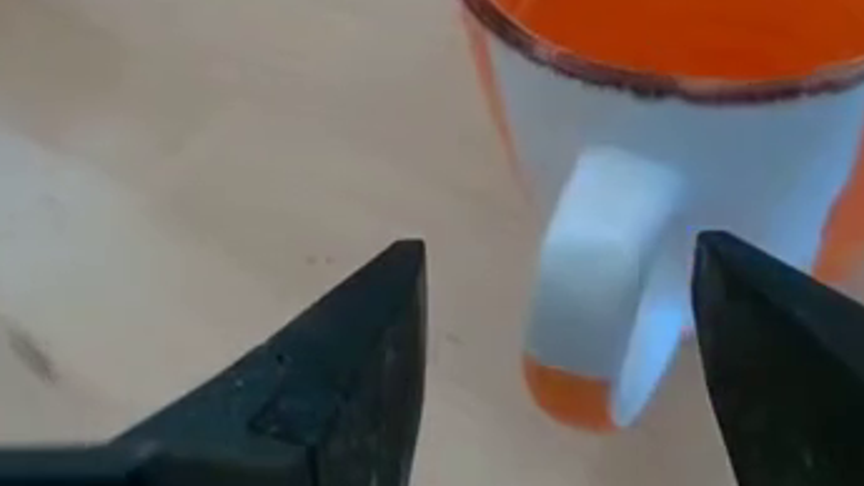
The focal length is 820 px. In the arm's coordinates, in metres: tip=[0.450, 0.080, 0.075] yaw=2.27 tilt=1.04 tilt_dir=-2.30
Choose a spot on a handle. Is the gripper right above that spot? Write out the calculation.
Handle: at (599, 274)
Going straight down, the gripper lands at: (569, 293)
Gap right in the image ≈ 0.006 m
Gap up in the image ≈ 0.002 m
Image right, in the arm's axes = (cos(yaw), sin(yaw)) = (cos(2.27), sin(2.27)) = (-0.644, 0.765)
Image up, in the arm's axes = (-sin(yaw), cos(yaw)) = (-0.765, -0.644)
Move = gap right × image right + gap up × image up = 0.006 × (-0.644, 0.765) + 0.002 × (-0.765, -0.644) = (-0.005, 0.003) m
Goal = tip + move = (0.450, 0.080) + (-0.005, 0.003) = (0.445, 0.083) m
Distance to move = √((-0.005)² + 0.003²) = 0.006 m
Lined up (within 0.02 m)? 0.006 < 0.02, so yes
